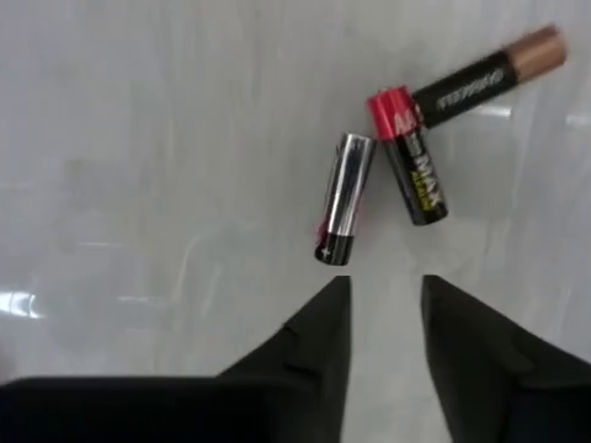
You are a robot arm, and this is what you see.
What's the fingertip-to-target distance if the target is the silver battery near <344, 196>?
4.1 cm.
